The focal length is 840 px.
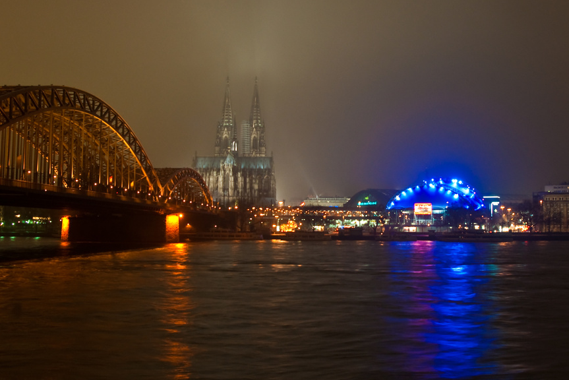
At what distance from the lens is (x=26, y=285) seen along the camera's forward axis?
46000 mm

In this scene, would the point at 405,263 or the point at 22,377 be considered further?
the point at 405,263

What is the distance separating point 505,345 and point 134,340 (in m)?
11.4

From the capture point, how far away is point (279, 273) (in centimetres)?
6110

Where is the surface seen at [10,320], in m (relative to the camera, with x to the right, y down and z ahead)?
(-9.59, 4.59, 30.08)

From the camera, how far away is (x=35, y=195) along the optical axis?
232 feet

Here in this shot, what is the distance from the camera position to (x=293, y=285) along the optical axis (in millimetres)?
50245

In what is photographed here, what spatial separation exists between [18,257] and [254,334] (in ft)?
178

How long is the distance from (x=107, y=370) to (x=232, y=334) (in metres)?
7.74

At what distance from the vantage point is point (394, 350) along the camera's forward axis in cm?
2436

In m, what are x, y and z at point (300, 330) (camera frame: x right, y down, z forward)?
(0.57, 4.87, 29.31)

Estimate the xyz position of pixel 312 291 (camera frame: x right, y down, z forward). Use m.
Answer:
(1.52, 5.53, 45.66)

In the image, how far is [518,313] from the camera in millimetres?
34556

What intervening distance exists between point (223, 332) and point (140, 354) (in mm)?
5598

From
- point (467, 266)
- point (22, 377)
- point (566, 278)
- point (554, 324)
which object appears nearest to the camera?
point (22, 377)

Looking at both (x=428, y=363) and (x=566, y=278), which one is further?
(x=566, y=278)

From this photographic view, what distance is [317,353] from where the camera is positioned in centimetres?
2414

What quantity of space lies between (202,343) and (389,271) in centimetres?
3917

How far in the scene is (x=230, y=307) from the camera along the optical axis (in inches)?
1455

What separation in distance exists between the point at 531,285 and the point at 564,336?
870 inches

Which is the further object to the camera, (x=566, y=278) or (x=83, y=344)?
(x=566, y=278)

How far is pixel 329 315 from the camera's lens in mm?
34006

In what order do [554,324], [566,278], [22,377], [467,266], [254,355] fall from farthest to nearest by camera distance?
[467,266], [566,278], [554,324], [254,355], [22,377]
